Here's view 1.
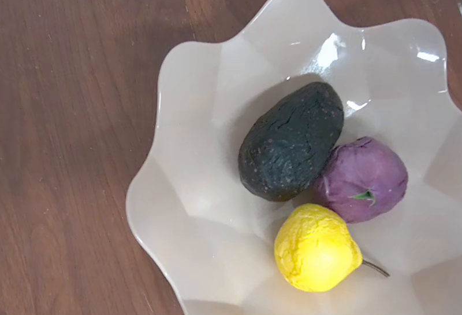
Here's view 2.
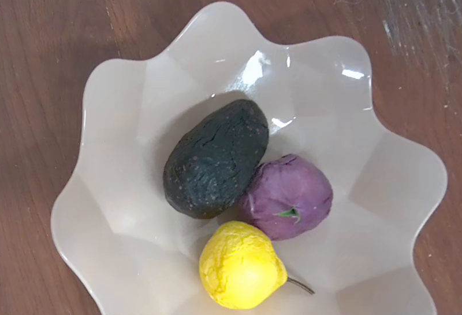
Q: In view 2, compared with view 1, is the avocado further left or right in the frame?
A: left
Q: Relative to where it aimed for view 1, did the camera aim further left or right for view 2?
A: right
